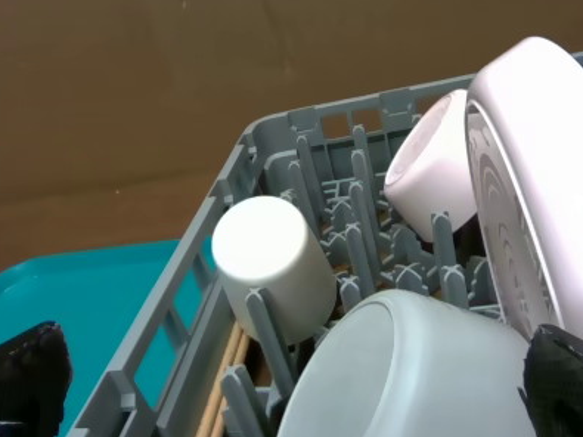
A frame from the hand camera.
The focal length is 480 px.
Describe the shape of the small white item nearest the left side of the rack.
A rounded, slightly tapered cylinder
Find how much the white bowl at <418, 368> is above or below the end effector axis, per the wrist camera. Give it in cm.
down: 5.2 cm
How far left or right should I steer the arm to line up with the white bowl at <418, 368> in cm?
right: 4.0 cm
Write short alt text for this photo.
Pale cups and dishes sit upside down or tilted in a grey plastic dish rack.
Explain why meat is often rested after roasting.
Resting lets the juices settle back through the meat, so less is lost when it is carved.
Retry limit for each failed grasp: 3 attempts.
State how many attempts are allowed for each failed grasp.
3 attempts
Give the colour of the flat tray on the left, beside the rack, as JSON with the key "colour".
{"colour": "teal"}
